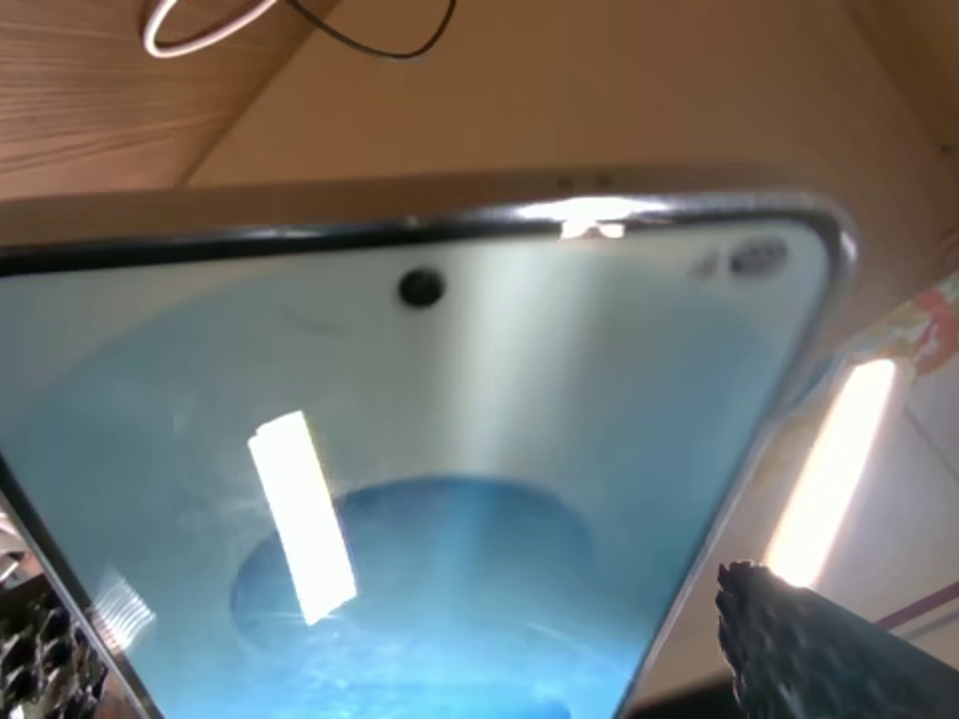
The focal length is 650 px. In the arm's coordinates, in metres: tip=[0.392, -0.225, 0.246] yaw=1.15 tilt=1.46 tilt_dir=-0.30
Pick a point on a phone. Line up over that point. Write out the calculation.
Phone: at (360, 432)
Going straight down, the gripper lands at: (424, 590)
Gap right in the picture ≈ 0.018 m (measured in the arm's xy plane; from this camera angle, the point appears left of the landing spot)
Gap up in the picture ≈ 0.016 m
Picture right, in the arm's axes = (cos(yaw), sin(yaw)) = (cos(1.15), sin(1.15)) = (0.408, 0.913)
Picture up, in the arm's axes = (-sin(yaw), cos(yaw)) = (-0.913, 0.408)
Move = gap right · picture right + gap up · picture up = 0.018 · (0.408, 0.913) + 0.016 · (-0.913, 0.408) = (-0.007, 0.023) m
Goal = tip + move = (0.392, -0.225) + (-0.007, 0.023) = (0.385, -0.202) m
Distance to move = √((-0.007)² + 0.023²) = 0.024 m
Already lined up (within 0.02 m)? 0.024 ≥ 0.02, so no
